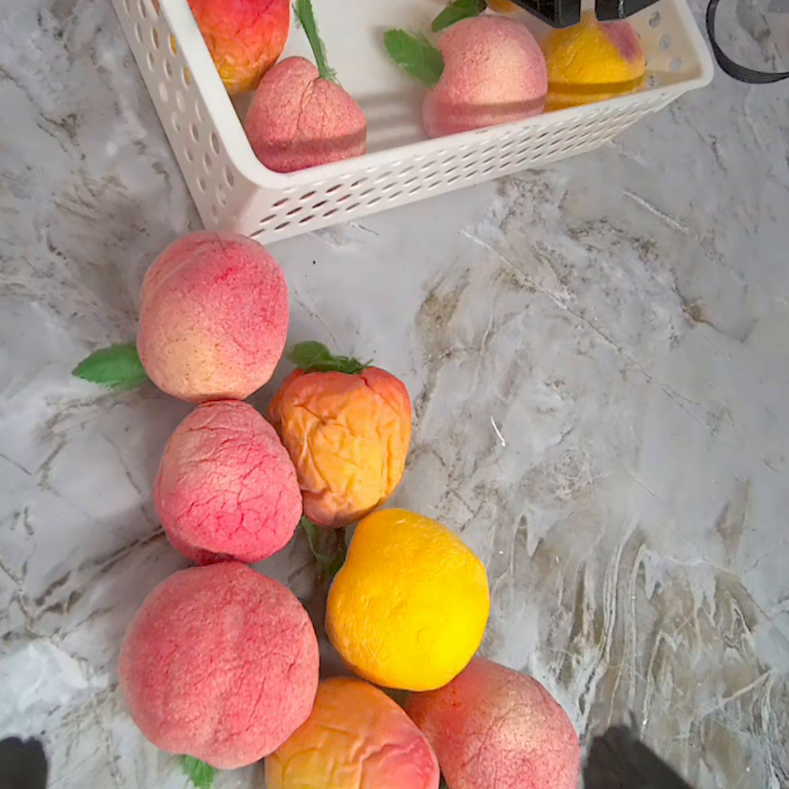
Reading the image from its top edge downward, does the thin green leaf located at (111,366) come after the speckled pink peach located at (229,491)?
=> no
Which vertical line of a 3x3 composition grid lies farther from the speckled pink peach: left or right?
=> right
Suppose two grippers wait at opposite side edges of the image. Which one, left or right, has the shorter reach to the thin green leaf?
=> left
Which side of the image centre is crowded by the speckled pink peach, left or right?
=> left
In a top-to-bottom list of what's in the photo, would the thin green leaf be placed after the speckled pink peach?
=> no
